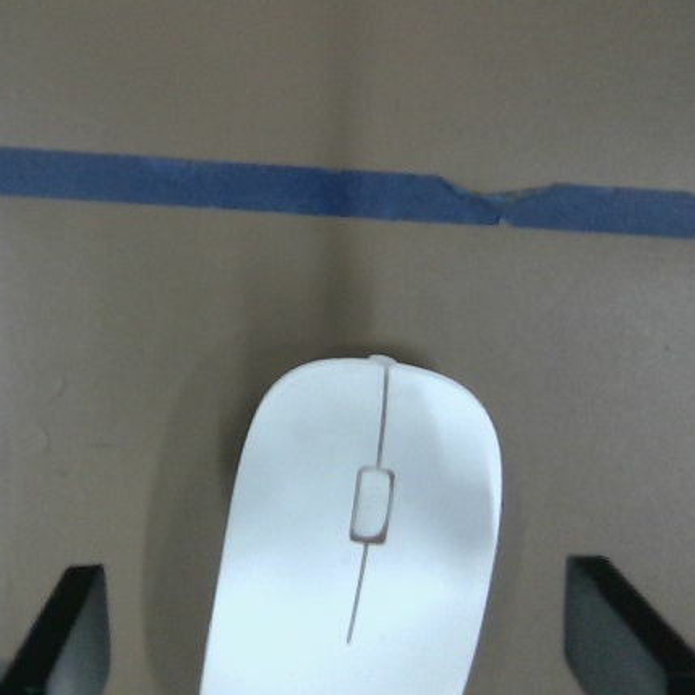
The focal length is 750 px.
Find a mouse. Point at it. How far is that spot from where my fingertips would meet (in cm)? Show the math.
Where the fingertips would meet: at (331, 579), depth ≈ 16.0 cm
Mouse: at (366, 501), depth ≈ 15.4 cm
Forward = object depth - fingertip depth = 15.4 - 16.0 = -0.6 cm
Right of the fingertips ≈ 0.7 cm
Down from the fingertips ≈ -1.8 cm
Total distance = √(forward² + right² + down²) = √((-0.6)² + 0.7² + (-1.8)²) = 2.0 cm
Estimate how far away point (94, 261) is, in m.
0.159
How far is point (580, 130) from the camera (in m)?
0.154
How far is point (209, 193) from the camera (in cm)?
15.5
